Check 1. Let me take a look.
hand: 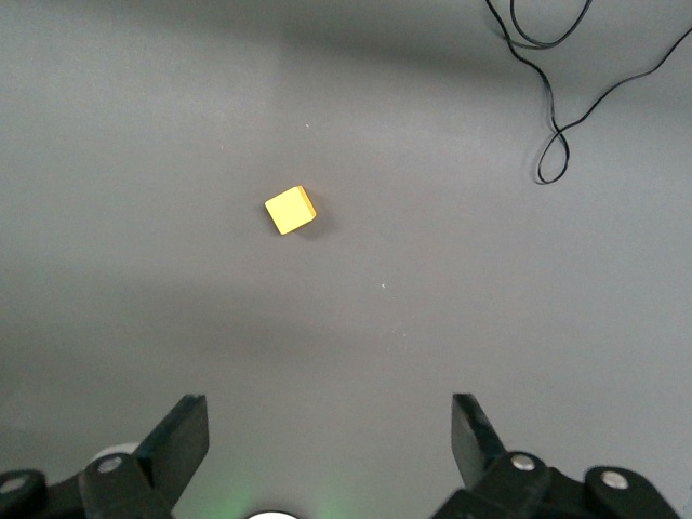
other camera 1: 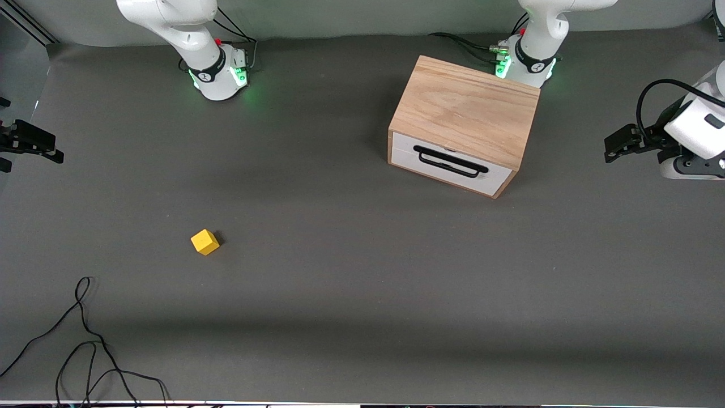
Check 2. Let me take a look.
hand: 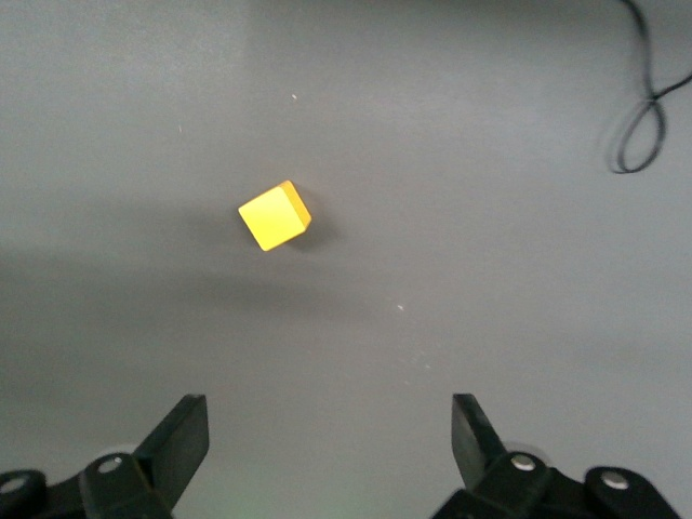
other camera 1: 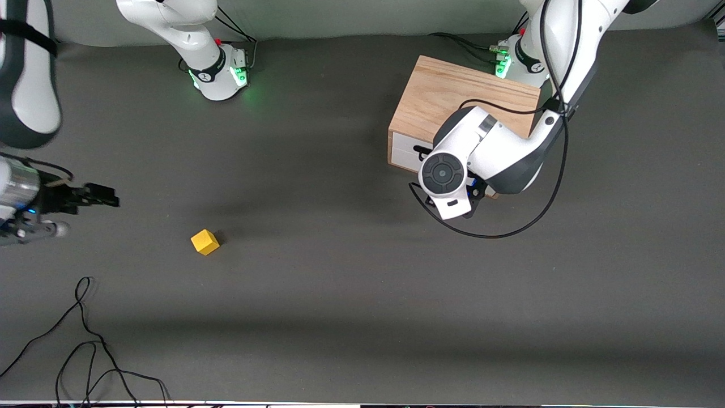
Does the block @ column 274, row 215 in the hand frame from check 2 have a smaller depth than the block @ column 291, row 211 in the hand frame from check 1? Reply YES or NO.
YES
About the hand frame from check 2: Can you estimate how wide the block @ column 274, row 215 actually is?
Approximately 64 millimeters
